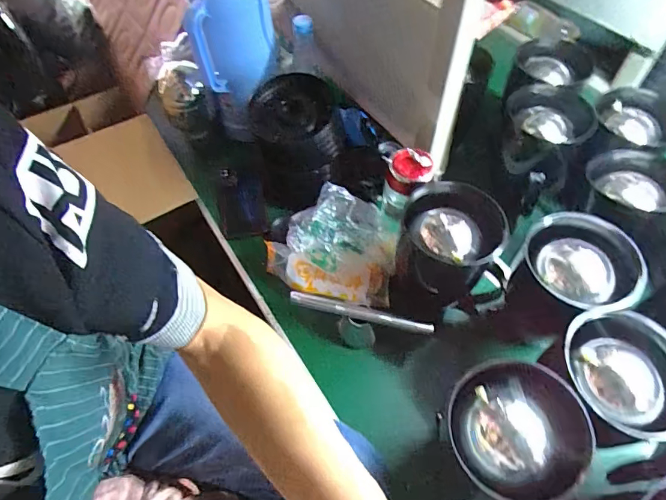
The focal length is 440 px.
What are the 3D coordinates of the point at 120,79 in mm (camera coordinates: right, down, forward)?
(-434, -349, 905)

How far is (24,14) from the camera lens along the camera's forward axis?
0.833 metres

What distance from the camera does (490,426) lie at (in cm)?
44.7

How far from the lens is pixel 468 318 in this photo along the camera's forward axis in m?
0.672

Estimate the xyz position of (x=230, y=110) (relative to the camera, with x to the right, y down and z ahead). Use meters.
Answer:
(-0.190, -0.257, 0.818)

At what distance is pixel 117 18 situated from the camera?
2.841 ft

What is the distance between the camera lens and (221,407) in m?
0.355

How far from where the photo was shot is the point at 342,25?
0.822 meters

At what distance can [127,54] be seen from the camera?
893mm

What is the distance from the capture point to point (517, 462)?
1.397 ft

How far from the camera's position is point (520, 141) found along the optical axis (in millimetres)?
713

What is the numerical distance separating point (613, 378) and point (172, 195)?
723 millimetres

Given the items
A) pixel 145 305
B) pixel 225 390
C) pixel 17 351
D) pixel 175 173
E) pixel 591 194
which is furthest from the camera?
pixel 175 173

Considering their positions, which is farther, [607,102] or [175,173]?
[175,173]

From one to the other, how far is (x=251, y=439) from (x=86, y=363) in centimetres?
13.4

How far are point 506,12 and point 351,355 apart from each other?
496mm

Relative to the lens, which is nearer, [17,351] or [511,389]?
[17,351]

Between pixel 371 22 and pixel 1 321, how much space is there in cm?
73.7

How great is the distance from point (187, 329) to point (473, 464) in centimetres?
30.4

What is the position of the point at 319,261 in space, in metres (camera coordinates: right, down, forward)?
(-0.018, 0.015, 0.613)

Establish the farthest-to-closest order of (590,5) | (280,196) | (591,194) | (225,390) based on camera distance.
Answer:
(590,5), (280,196), (591,194), (225,390)

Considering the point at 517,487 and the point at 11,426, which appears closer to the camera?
the point at 11,426

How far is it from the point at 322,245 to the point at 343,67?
478mm
